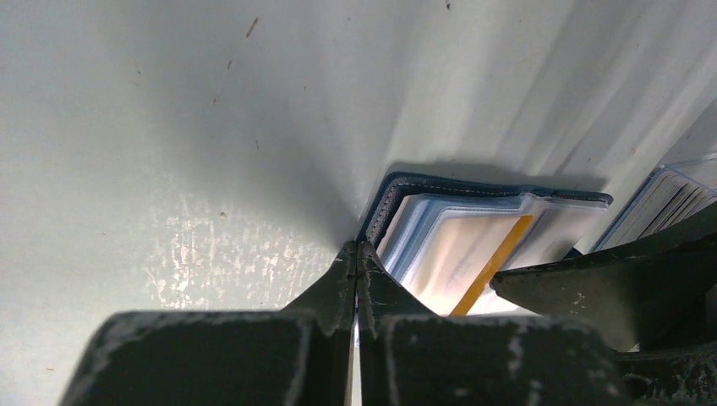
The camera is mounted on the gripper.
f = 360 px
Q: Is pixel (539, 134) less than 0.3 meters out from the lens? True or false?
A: true
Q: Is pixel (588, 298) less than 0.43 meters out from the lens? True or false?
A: true
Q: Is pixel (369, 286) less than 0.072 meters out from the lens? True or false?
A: false
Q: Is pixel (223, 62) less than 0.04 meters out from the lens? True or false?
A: false
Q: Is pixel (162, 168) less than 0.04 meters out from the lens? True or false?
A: false
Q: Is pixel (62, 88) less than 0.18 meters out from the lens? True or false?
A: true
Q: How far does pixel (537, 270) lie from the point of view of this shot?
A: Roughly 0.190 meters from the viewpoint.
